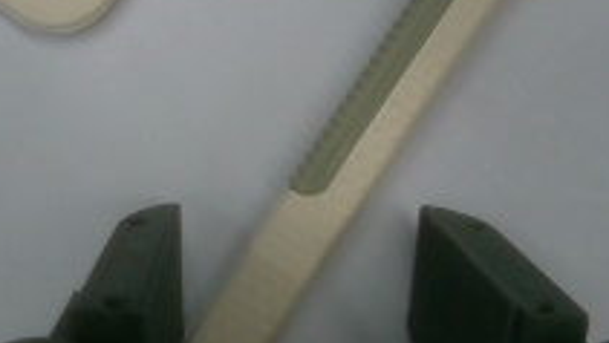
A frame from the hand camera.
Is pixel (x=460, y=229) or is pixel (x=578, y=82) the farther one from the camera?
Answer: pixel (x=578, y=82)
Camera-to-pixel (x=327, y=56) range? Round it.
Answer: 11 cm
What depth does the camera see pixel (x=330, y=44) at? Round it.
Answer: 11 cm
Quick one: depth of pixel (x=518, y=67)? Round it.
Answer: 12 cm
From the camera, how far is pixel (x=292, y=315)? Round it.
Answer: 11 cm
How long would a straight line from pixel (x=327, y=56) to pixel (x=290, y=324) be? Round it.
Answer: 5 cm
